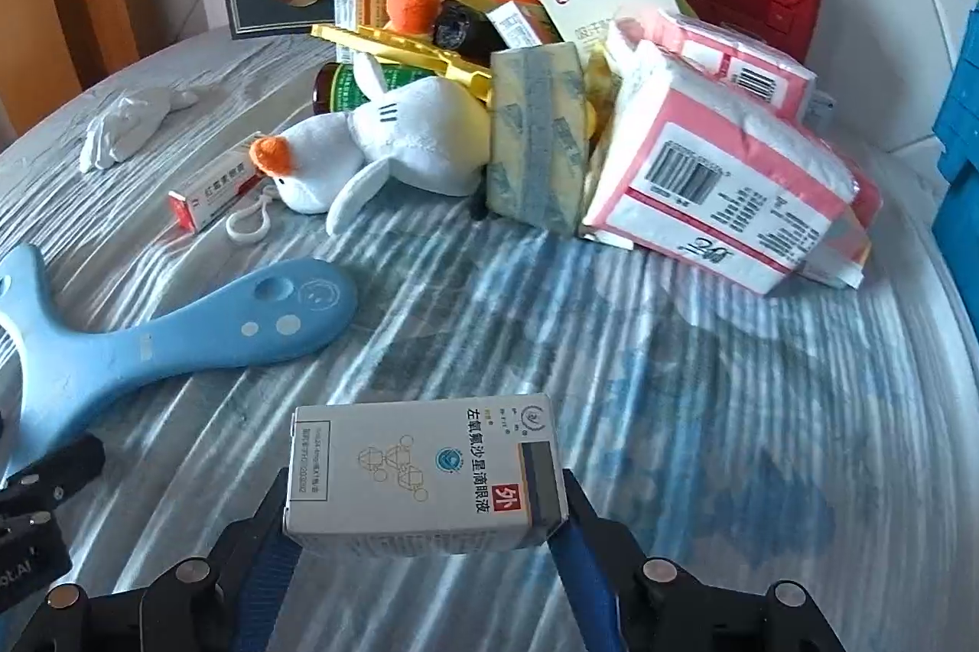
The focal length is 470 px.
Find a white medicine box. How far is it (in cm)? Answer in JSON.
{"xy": [459, 475], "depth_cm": 9.6}
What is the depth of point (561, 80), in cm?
18.7
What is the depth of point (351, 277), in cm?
20.8
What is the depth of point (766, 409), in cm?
17.3
